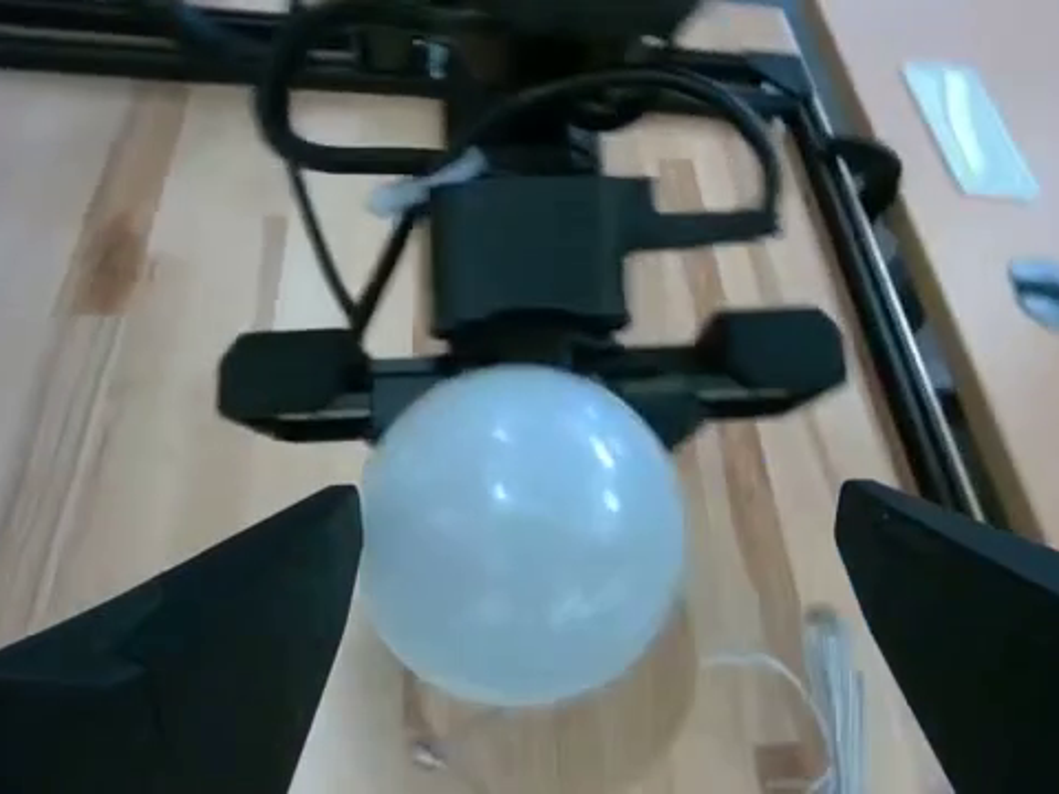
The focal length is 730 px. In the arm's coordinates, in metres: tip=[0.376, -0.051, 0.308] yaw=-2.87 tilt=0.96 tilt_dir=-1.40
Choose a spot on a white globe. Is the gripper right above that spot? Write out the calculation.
White globe: pixel (521, 495)
Spot straight below the gripper: (594, 563)
Gap right in the picture ≈ -0.014 m
Gap up in the picture ≈ 0.011 m
Picture right, in the arm's axes = (cos(yaw), sin(yaw)) = (cos(-2.87), sin(-2.87)) = (-0.963, -0.268)
Picture up, in the arm's axes = (-sin(yaw), cos(yaw)) = (0.268, -0.963)
Move = gap right × picture right + gap up × picture up = -0.014 × (-0.963, -0.268) + 0.011 × (0.268, -0.963) = (0.016, -0.007) m
Goal = tip + move = (0.376, -0.051) + (0.016, -0.007) = (0.392, -0.058) m
Distance to move = √(0.016² + (-0.007)²) = 0.017 m
Lined up (within 0.02 m)? 0.017 < 0.02, so yes
